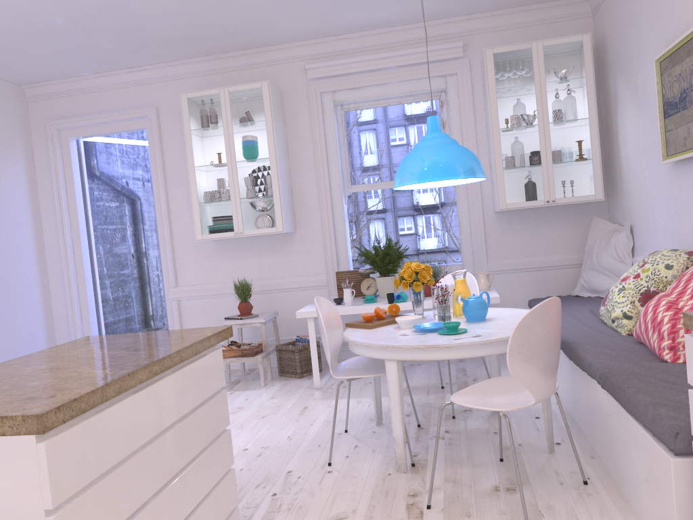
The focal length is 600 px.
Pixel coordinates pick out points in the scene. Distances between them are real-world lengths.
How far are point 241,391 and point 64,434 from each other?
3495 millimetres

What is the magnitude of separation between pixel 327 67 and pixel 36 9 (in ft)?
7.57

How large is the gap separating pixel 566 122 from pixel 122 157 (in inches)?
179

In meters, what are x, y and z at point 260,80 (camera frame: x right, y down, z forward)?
(-0.80, -1.65, 5.54)

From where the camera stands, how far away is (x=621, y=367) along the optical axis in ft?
8.49

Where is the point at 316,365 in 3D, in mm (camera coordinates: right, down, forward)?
(-231, 812, 4599)

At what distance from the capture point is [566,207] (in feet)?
16.9

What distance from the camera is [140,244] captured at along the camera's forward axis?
668 cm

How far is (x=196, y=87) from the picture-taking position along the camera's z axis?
565 centimetres

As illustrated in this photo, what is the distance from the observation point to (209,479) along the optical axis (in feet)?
6.91

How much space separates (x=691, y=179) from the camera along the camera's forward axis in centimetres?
334

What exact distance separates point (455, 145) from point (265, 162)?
2164 millimetres

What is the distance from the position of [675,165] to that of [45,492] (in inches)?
142

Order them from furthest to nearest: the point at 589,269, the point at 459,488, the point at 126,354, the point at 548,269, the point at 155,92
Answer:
the point at 155,92 > the point at 548,269 > the point at 589,269 > the point at 459,488 > the point at 126,354

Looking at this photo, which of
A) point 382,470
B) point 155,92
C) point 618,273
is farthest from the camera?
point 155,92

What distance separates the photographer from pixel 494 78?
4.82 metres

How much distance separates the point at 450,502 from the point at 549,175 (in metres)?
3.06

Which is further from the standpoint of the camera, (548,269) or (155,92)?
(155,92)

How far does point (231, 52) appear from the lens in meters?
5.49

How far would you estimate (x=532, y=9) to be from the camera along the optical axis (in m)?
5.06

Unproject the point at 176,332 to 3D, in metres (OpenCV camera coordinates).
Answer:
(-0.68, 0.29, 2.41)

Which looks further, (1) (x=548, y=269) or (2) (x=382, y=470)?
(1) (x=548, y=269)

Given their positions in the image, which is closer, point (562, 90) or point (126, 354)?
point (126, 354)
